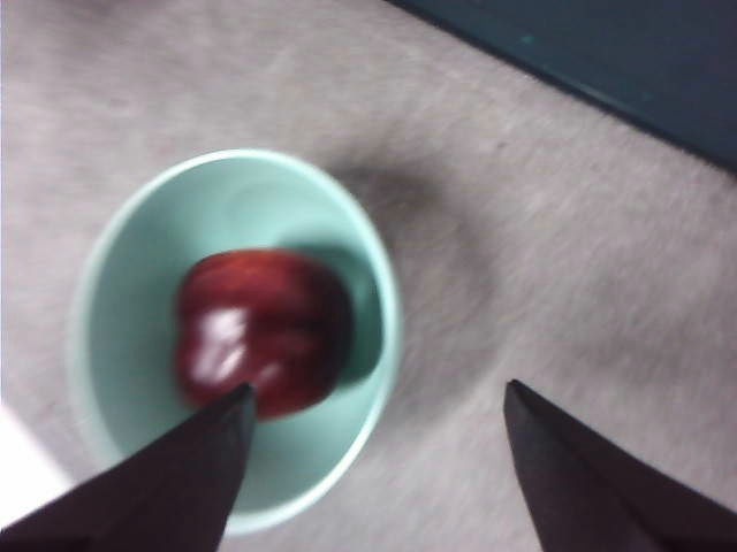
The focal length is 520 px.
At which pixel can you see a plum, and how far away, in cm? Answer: <263, 329>, 17cm
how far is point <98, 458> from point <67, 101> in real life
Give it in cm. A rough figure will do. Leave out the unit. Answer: 19
